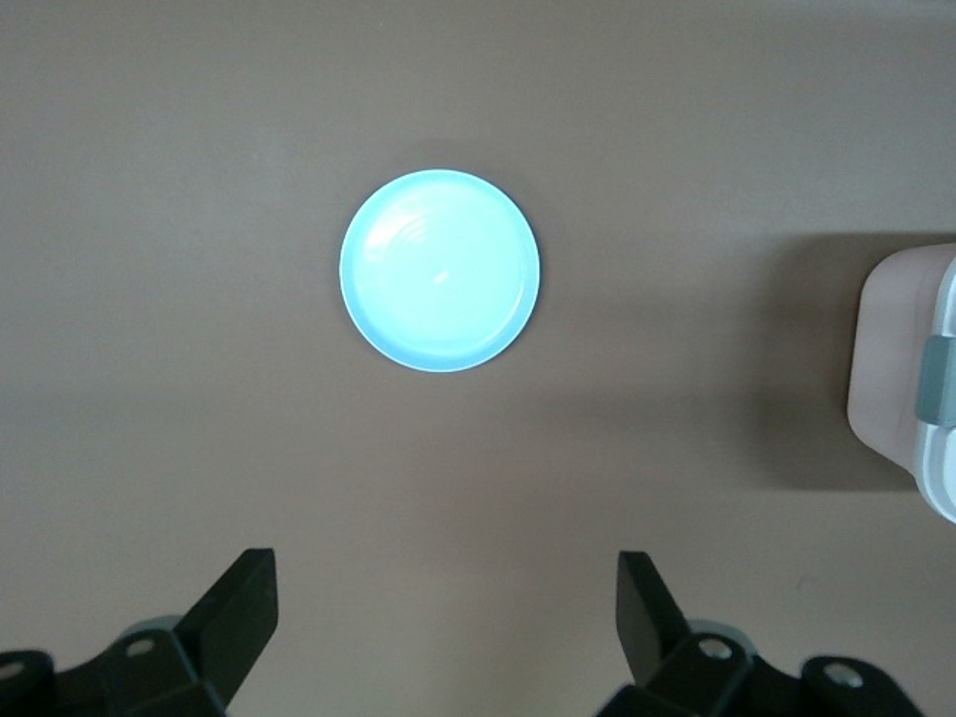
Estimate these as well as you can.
Q: In the image, to point at the blue plate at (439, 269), up or down for the end effector?
A: up
Q: how far forward along the approach axis is the blue plate relative to the finger tips
Round it.
A: ~40 cm
Q: In this wrist-cam shot, is the blue plate on the left or the right side of the fingers?
A: left
